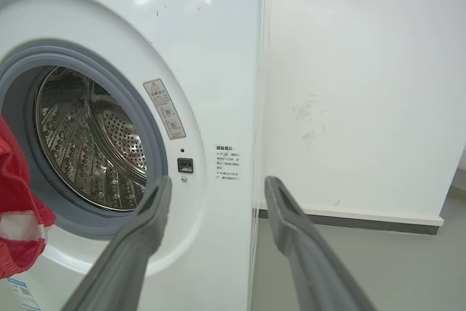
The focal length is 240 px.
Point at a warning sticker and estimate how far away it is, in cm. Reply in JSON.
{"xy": [154, 86], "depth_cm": 30.8}
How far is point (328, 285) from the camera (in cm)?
6.4
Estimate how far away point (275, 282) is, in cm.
72.7
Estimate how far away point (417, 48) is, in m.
0.675
